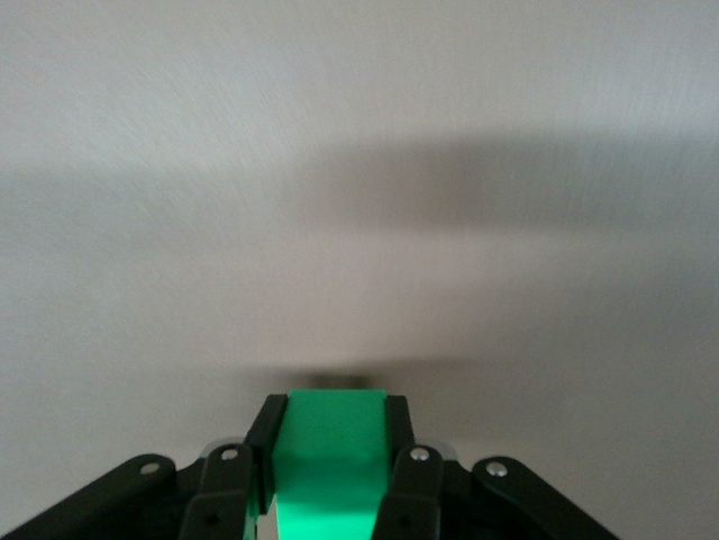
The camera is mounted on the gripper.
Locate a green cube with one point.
(x=333, y=451)
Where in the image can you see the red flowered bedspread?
No red flowered bedspread in view.
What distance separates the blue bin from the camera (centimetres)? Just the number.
Not in frame.
